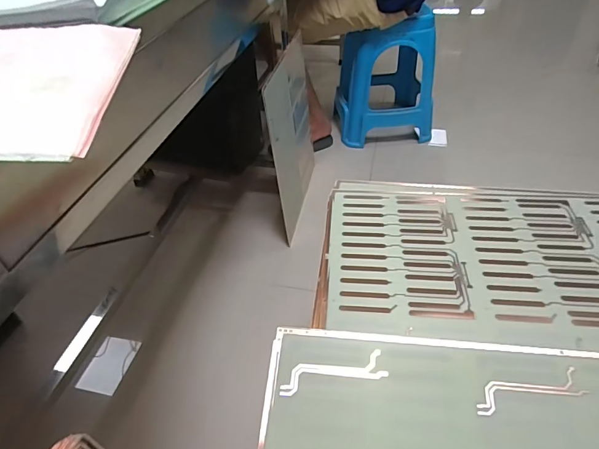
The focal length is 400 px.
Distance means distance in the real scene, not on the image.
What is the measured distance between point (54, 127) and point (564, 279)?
1.624 ft

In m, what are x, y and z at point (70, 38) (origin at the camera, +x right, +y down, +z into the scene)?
(-0.206, -0.167, 0.361)

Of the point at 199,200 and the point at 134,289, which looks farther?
the point at 199,200

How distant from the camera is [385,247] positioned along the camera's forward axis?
0.487 meters

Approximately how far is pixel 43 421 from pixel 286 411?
691 mm

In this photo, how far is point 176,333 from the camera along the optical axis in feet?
3.351

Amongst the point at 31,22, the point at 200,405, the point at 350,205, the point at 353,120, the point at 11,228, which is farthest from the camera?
the point at 353,120

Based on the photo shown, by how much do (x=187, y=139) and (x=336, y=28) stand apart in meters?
0.572

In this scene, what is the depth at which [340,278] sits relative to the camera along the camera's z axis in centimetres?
45.5

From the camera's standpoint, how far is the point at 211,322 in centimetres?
106.4

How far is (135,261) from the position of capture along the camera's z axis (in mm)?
1003

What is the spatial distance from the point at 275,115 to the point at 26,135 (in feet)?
2.493

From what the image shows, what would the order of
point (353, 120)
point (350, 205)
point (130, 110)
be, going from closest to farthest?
point (130, 110), point (350, 205), point (353, 120)

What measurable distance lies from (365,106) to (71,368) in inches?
46.86

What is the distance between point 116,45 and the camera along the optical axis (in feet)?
1.179

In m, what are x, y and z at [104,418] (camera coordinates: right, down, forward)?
(-0.412, 0.410, 0.848)

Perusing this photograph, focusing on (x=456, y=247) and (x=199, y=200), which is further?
(x=199, y=200)

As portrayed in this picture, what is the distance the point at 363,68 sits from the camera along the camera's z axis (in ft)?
4.554

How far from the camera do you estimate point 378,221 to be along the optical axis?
52.2 centimetres

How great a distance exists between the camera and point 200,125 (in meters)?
1.158

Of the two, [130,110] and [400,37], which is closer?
[130,110]

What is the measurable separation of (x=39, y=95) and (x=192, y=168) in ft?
3.204

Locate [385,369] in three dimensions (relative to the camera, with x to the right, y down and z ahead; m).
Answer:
(0.073, 0.123, 0.339)
